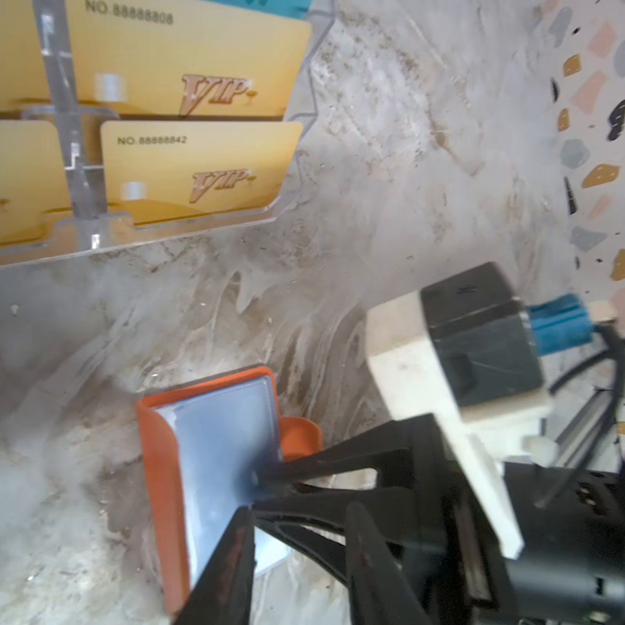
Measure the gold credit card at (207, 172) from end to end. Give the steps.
Actual size ≈ 8.3 cm
Endpoints: (105, 172), (285, 173)
Size in pixels = √((285 - 105)² + (173 - 172)²) = 180 px
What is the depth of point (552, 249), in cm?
43.5
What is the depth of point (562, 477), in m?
0.15
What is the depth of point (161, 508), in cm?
16.5
